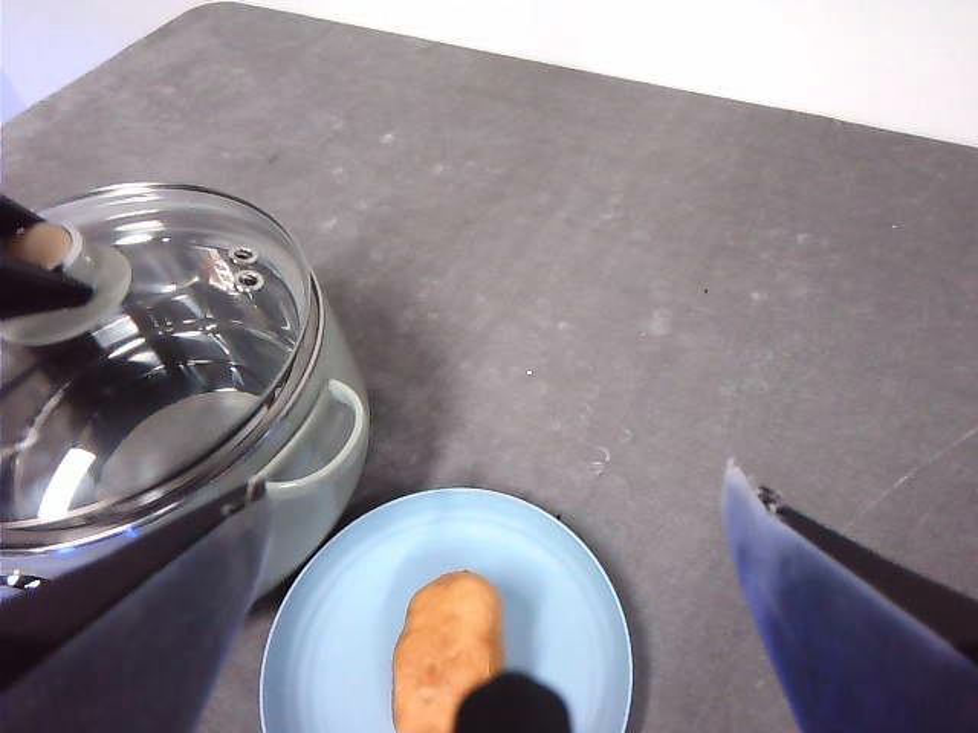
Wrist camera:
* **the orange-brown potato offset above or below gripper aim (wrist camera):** 183 mm down
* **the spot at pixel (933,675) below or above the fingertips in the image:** below
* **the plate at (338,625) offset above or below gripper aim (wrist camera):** 214 mm down
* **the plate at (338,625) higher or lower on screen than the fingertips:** lower
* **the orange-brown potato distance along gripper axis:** 153 mm
